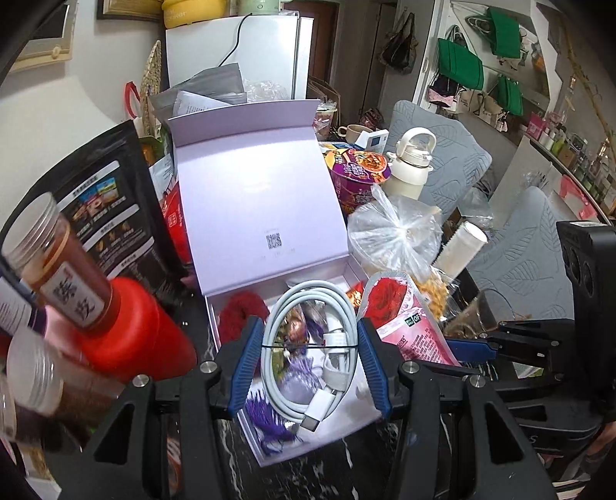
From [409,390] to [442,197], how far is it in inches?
25.96

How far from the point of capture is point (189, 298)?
0.343m

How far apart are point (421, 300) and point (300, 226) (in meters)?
0.205

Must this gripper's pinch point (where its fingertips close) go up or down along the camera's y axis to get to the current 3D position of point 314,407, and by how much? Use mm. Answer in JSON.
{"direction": "down", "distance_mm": 38}

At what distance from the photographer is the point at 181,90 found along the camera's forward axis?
1.017 ft

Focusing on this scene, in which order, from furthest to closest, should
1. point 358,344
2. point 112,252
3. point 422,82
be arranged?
1. point 422,82
2. point 112,252
3. point 358,344

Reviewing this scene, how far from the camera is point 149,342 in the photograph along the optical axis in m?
0.171

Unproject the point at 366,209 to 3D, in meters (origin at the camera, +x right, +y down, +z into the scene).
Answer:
(0.094, -0.081, 0.358)

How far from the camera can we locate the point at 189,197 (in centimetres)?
28.7

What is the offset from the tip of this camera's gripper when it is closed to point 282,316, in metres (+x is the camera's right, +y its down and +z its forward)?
(-0.012, -0.006, -0.012)

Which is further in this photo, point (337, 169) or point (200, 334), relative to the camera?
point (337, 169)

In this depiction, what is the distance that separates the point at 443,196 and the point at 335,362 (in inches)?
25.03

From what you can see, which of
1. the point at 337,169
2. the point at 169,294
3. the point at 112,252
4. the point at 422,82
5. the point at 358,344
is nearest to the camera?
the point at 358,344

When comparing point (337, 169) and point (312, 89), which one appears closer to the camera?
point (337, 169)

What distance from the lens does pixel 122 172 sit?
175 mm

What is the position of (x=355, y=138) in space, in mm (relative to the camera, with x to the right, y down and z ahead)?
(148, -371, 639)

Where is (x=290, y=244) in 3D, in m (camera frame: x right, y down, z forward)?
(-0.022, -0.021, 0.323)

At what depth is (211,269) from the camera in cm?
29.0

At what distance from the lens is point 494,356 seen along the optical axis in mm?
119

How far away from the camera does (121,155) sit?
166mm

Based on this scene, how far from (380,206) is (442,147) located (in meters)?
0.448

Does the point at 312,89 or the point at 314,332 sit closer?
the point at 314,332

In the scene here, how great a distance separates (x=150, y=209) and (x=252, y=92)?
0.445m

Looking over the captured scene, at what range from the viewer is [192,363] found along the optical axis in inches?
10.35

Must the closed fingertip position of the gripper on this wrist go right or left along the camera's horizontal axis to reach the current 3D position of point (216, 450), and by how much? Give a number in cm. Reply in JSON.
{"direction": "left", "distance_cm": 2.3}

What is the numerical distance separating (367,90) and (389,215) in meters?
2.934

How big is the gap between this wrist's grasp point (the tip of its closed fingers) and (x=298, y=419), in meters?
0.055
